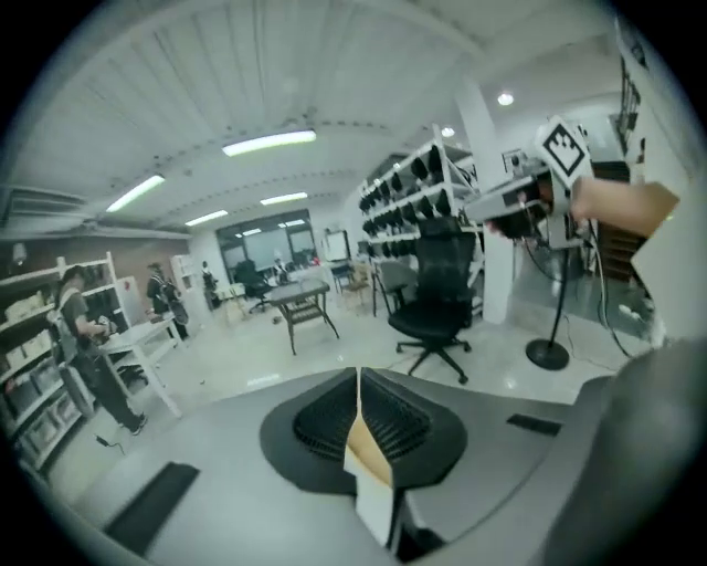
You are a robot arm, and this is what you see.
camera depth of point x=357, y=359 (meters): 1.6
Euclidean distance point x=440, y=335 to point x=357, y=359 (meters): 0.9
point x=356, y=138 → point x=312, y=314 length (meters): 3.1
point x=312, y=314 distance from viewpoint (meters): 2.0
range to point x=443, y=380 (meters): 1.2
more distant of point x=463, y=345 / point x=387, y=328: point x=387, y=328
